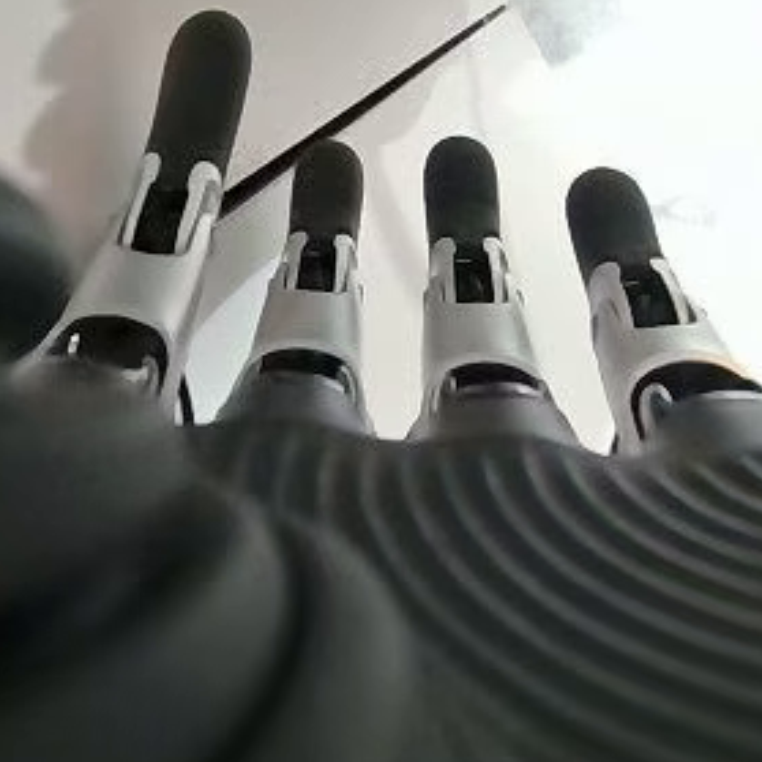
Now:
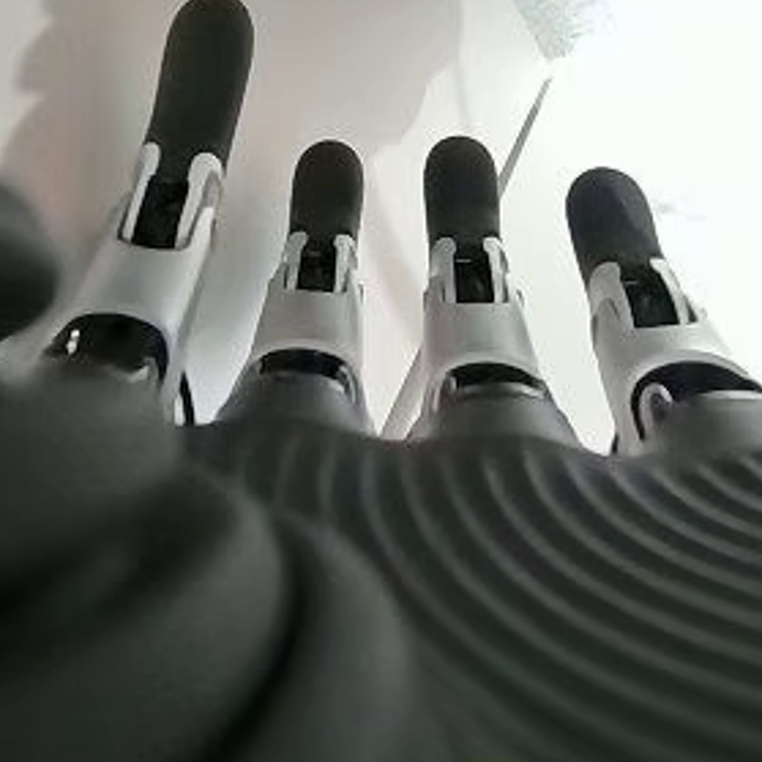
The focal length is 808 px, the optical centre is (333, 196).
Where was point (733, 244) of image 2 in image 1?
[695, 191]
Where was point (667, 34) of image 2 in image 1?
out of view
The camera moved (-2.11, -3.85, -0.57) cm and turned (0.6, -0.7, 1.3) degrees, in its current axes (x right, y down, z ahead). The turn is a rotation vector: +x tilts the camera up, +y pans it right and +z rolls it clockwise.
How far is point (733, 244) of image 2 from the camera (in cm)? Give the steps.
Same point in image 1: (695, 191)
Lens distortion: small
Corrected for the turn = (695, 191) rotated by (-0.6, 0.7, -1.3) degrees = (707, 191)
Shift in y = 191 - 244 = -53 px
Pixels from centre = 191 - 196 = -5 px
Depth = (focal length * move down - pixels from centre * move ahead) / shift = (808 * (-3.85) - (-5) * (-0.57)) / (-53) = (-3110.8 - 2.85) / (-53) = -3113.65 / (-53) = 58.7 cm
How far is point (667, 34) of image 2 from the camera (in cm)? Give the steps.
Same point in image 1: out of view, so can't triangulate
Depth ~ 56.9 cm
